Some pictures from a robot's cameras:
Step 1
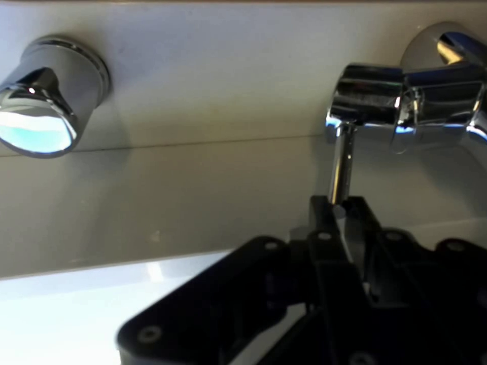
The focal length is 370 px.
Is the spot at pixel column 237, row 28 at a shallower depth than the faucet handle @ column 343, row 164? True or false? False.
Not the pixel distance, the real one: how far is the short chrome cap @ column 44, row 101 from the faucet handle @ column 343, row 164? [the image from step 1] 144 millimetres or so.
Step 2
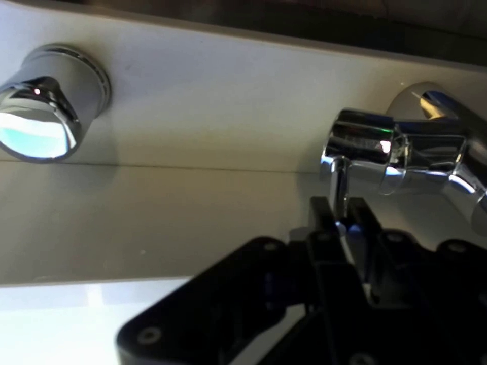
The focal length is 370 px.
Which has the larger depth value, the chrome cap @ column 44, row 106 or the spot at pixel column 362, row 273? The chrome cap @ column 44, row 106 is the more distant one.
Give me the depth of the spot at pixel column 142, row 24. Roughly 214 millimetres.
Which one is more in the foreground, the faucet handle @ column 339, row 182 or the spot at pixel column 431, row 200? The faucet handle @ column 339, row 182.
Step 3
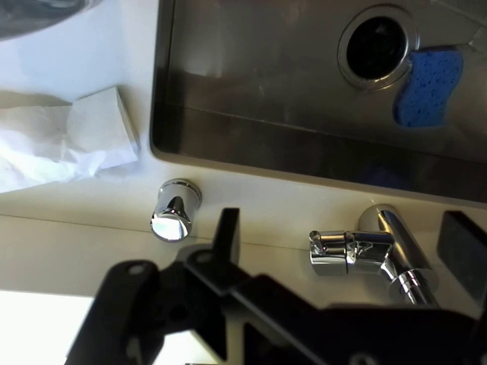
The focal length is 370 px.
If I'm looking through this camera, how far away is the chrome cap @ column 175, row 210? It's roughly 370 millimetres from the lens.
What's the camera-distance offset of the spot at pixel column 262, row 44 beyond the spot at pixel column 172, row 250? 74 millimetres farther.
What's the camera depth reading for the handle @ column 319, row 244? 383 millimetres from the camera.
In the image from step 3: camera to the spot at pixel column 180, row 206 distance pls Approximately 378 millimetres.
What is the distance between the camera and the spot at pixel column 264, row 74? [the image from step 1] Depth: 248 millimetres.
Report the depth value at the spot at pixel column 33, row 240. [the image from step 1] 211 millimetres or so.
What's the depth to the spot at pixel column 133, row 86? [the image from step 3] 354 millimetres from the camera.
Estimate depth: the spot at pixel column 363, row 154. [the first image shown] 272 millimetres, roughly.
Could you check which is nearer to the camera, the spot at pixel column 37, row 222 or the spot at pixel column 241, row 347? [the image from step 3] That would be the spot at pixel column 241, row 347.
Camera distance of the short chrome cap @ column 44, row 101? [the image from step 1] Somewhere near 181 millimetres.
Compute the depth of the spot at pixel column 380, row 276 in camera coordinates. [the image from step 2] The depth is 124 millimetres.
